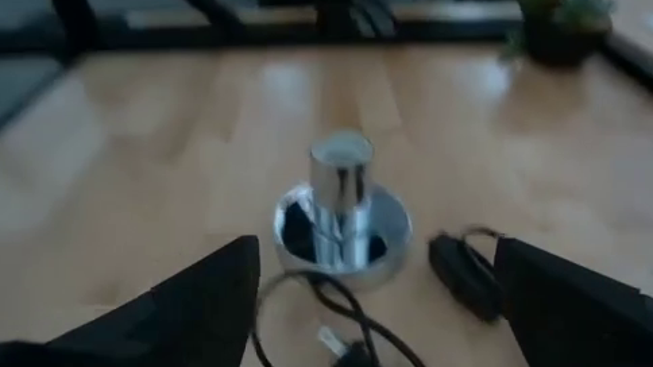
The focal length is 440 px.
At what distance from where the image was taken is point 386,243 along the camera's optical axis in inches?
11.28

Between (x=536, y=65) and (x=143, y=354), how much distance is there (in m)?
0.59

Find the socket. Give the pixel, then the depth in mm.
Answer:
(343, 208), 274 mm

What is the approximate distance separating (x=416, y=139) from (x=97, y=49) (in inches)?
19.12

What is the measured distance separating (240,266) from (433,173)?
303 mm

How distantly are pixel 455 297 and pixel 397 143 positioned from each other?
180 mm

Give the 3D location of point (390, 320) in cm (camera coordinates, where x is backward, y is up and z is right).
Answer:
(-25.7, -8.0, 3.8)

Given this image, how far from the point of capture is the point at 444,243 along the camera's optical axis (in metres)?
0.27

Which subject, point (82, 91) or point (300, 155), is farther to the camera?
point (82, 91)

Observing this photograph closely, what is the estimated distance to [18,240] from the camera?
0.32m

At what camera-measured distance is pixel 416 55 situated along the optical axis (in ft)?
1.92

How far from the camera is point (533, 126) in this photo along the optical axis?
43.1cm

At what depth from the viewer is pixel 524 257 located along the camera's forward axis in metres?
0.09

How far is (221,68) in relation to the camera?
56.7 centimetres

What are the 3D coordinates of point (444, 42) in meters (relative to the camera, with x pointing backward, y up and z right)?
(-0.616, 0.200, 0.168)

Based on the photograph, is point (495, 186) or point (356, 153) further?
point (495, 186)

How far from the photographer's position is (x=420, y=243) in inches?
12.10

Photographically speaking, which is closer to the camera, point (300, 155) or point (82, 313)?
point (82, 313)
